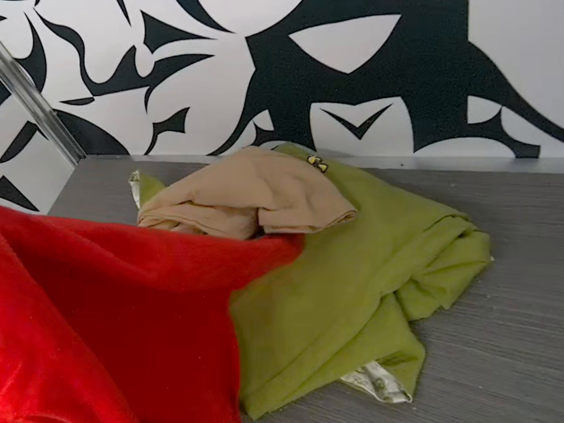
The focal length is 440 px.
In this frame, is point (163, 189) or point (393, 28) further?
point (163, 189)

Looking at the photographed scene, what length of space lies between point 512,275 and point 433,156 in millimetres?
179

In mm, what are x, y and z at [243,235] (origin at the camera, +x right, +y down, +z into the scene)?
(-49, 27, 532)

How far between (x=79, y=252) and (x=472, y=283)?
399mm

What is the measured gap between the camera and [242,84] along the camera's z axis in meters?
0.643

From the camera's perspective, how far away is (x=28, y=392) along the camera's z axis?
173mm

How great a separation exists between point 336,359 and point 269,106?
34.7 centimetres

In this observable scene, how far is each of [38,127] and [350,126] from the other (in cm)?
61.6

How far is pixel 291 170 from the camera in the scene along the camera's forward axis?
21.94 inches

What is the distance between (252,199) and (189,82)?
0.234 meters

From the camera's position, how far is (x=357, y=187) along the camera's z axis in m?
0.553

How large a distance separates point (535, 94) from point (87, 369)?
507 millimetres

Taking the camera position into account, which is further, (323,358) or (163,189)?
(163,189)

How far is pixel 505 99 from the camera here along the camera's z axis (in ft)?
1.814

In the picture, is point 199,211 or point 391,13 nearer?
point 391,13

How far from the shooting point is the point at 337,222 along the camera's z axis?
523mm

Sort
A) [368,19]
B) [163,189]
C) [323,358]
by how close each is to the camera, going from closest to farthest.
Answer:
1. [323,358]
2. [368,19]
3. [163,189]

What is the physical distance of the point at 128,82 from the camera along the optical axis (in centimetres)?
70.1

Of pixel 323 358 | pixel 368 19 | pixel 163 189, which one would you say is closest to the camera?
pixel 323 358

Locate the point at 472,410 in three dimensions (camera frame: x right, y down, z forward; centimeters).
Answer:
(15.4, 16.3, 43.6)

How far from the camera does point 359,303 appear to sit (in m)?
0.472

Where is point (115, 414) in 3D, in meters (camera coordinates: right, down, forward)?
(-0.081, 0.096, 0.200)

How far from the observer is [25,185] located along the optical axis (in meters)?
0.806
